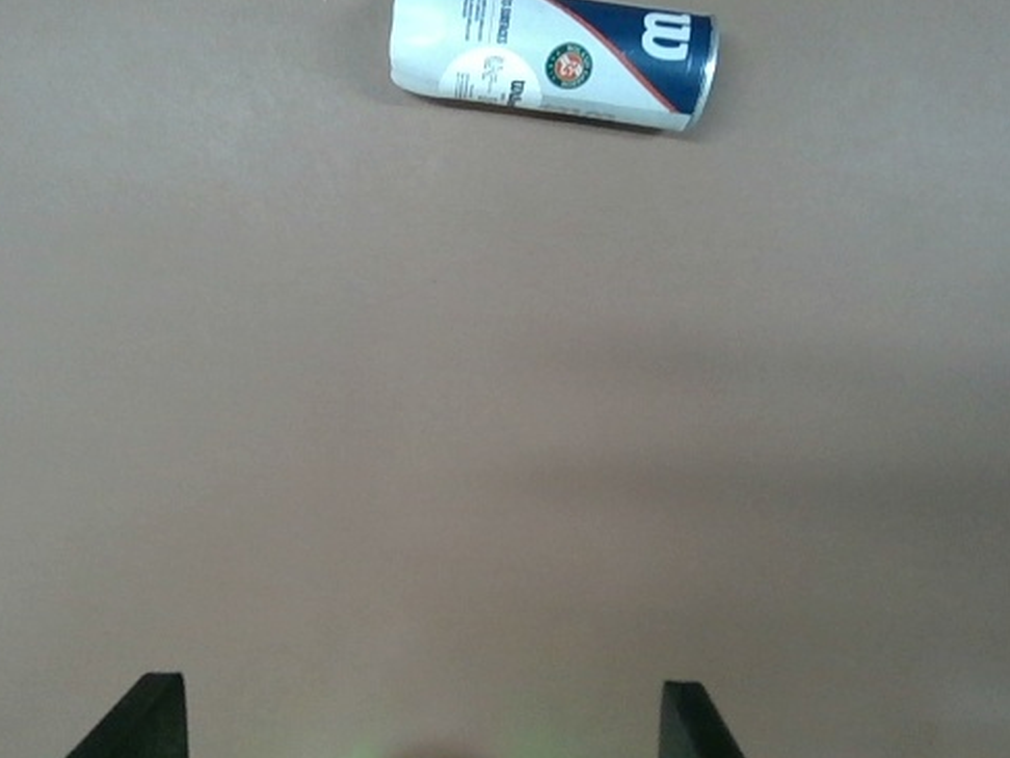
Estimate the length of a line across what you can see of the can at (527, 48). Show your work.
Physical size ≈ 21.0 cm
Opposite edges: (391, 29), (712, 76)
Size in pixels = √((712 - 391)² + (76 - 29)²) = 324 px
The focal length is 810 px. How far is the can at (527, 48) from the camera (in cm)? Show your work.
Depth = focal length · physical size / size in pixels = 810 · 21.0 / 324 = 52.5 cm
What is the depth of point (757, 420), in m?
0.656
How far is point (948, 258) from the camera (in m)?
0.622
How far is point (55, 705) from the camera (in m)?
0.724
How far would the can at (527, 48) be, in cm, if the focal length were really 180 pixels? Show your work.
Depth = focal length · physical size / size in pixels = 180 · 21.0 / 324 = 11.7 cm
